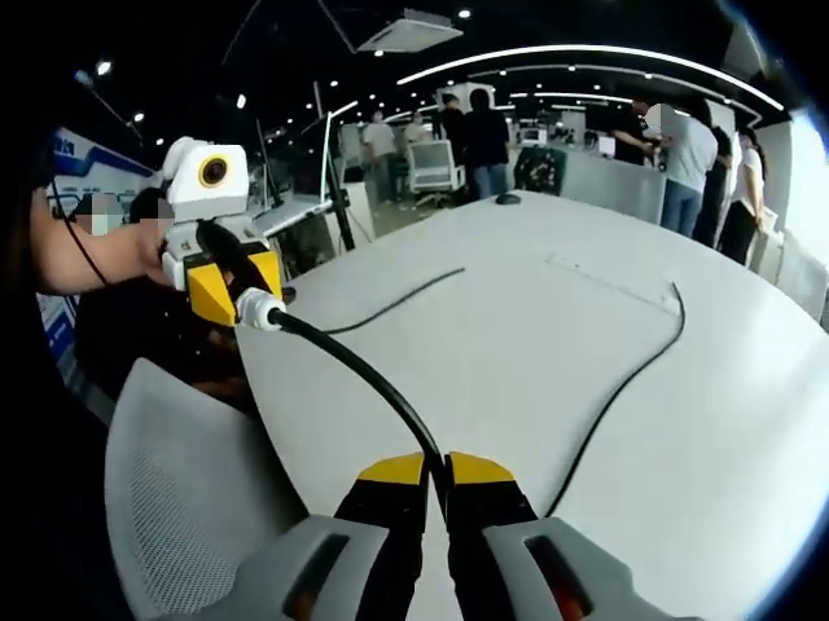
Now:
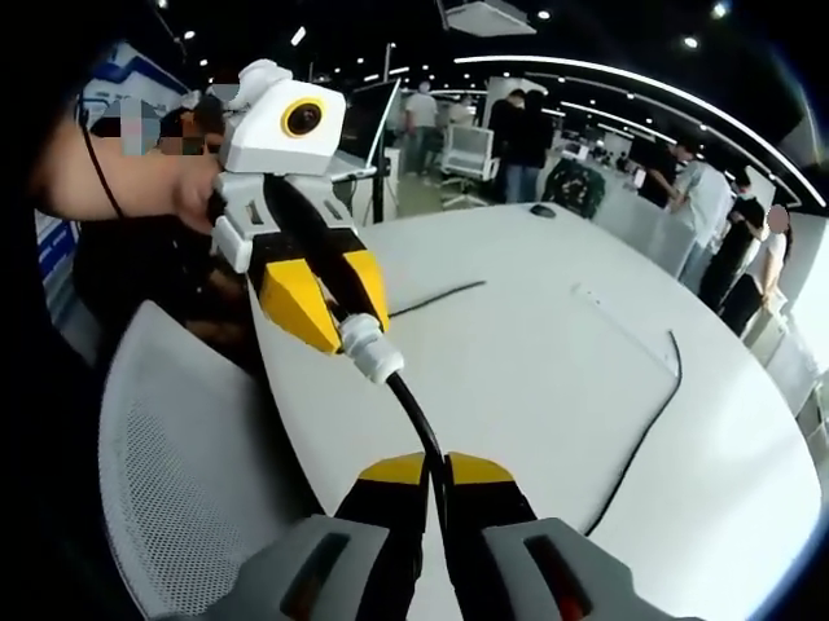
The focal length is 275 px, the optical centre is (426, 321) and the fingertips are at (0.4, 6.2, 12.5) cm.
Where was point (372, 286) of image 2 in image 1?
[268, 271]
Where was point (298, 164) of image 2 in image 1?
[221, 207]
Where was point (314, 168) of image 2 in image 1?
[234, 208]
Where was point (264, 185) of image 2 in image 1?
[198, 228]
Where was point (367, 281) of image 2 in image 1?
[264, 269]
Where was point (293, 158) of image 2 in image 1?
[215, 203]
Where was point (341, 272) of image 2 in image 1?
[245, 267]
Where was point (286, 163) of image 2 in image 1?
[211, 208]
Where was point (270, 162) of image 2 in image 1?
[198, 210]
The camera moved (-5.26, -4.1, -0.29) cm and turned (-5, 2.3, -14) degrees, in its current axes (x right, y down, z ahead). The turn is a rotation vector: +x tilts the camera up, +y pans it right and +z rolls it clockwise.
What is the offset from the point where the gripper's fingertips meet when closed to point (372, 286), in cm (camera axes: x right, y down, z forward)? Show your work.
Match in image 1: (268, 271)
Lens distortion: too large to triangulate
Estimated depth ≈ 14.1 cm
Right of the camera = (x - centre x) * depth / focal length = (372 - 426) * 14.1 / 275 = -2.8 cm
Down from the camera = (y - centre y) * depth / focal length = (286 - 321) * 14.1 / 275 = -1.8 cm
From the fingertips = (right, down, depth) - fingertips = (-2.8, -1.8, 14.1) - (0.4, 6.2, 12.5) = (-3.2, -8.0, 1.6) cm
Between the fingers? no
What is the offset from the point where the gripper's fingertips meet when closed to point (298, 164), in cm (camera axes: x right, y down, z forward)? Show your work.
Match in image 1: (221, 207)
Lens distortion: too large to triangulate
Estimated depth ≈ 14.8 cm
Right of the camera ≈ -8.6 cm
Down from the camera ≈ -10.5 cm
From the fingertips = (right, down, depth) - fingertips = (-8.6, -10.5, 14.8) - (0.4, 6.2, 12.5) = (-9.0, -16.7, 2.3) cm
Between the fingers? no
